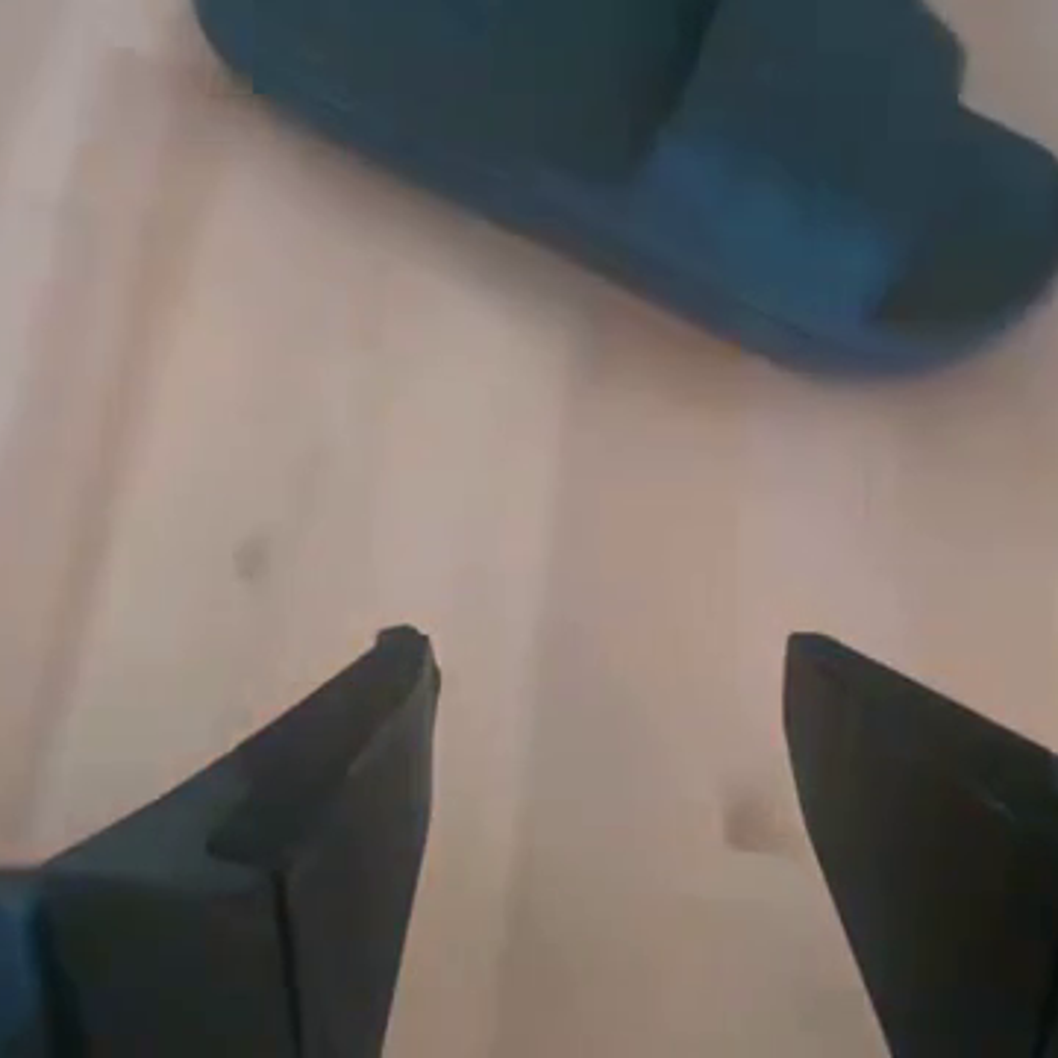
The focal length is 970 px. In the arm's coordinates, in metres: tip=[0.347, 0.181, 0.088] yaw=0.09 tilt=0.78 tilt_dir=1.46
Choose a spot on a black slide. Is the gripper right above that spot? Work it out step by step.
Black slide: pixel (712, 148)
Where the gripper would land: (486, 802)
Error right in the image ≈ 0.035 m
Error up in the image ≈ 0.125 m
Image right, in the arm's axes = (cos(yaw), sin(yaw)) = (cos(0.09), sin(0.09)) = (0.996, 0.090)
Image up, in the arm's axes = (-sin(yaw), cos(yaw)) = (-0.090, 0.996)
Move = error right × image right + error up × image up = 0.035 × (0.996, 0.090) + 0.125 × (-0.090, 0.996) = (0.024, 0.128) m
New position = tip + move = (0.347, 0.181) + (0.024, 0.128) = (0.371, 0.309) m
Distance to move = √(0.024² + 0.128²) = 0.130 m
Lined up (within 0.02 m)? 0.130 ≥ 0.02, so no
